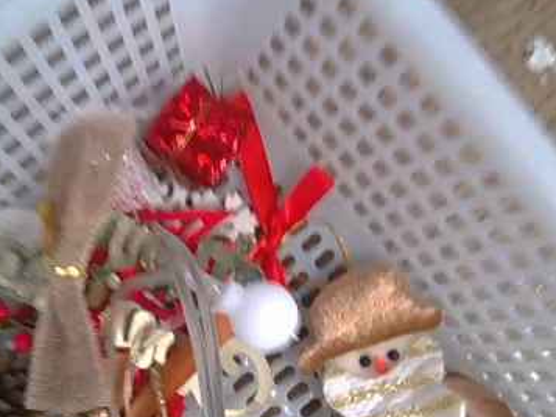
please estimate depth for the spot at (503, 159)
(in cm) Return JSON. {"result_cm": 19.5}
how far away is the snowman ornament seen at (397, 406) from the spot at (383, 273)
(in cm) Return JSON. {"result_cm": 5.7}
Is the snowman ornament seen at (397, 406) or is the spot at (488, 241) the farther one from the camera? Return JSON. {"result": "snowman ornament seen at (397, 406)"}
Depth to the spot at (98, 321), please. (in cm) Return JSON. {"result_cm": 24.6}
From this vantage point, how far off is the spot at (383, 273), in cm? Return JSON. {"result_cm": 26.9}
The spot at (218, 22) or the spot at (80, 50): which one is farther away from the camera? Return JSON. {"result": "spot at (218, 22)"}
